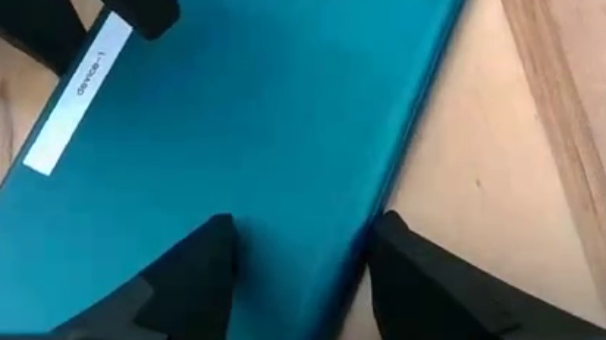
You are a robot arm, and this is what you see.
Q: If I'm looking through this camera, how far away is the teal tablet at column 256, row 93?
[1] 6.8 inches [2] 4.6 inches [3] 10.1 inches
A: [2] 4.6 inches
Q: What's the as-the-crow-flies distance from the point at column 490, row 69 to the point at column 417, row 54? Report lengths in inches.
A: 0.6 inches
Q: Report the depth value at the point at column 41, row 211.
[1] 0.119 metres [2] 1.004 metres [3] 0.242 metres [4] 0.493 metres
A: [1] 0.119 metres
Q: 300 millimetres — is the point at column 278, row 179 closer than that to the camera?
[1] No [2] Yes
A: [2] Yes
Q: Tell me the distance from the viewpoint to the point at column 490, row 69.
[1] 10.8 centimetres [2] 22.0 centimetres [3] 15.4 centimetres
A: [1] 10.8 centimetres
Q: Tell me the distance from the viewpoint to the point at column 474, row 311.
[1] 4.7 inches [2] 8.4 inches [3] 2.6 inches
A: [3] 2.6 inches
